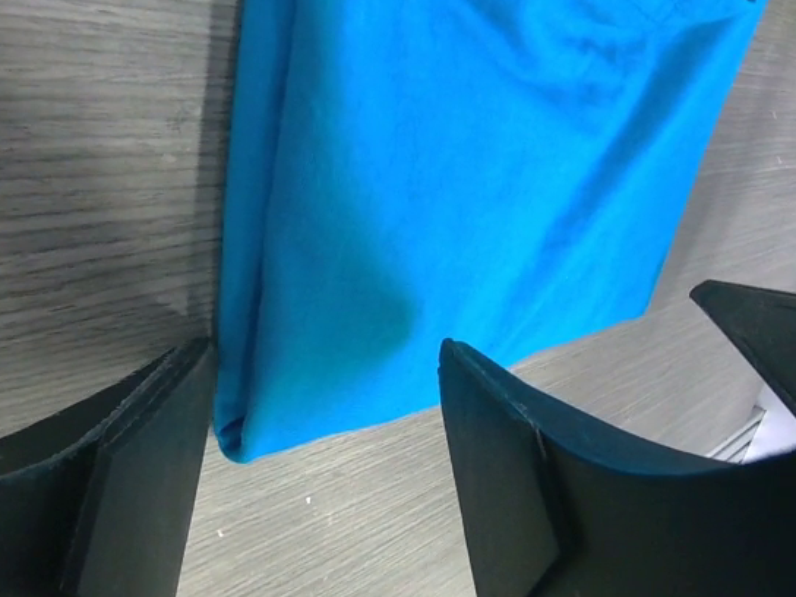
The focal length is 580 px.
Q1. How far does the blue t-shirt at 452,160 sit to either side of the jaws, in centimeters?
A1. Right 3.5 cm

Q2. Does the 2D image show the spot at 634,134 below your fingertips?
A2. No

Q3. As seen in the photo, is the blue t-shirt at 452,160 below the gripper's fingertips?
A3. No

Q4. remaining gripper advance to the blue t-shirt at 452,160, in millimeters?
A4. 43 mm

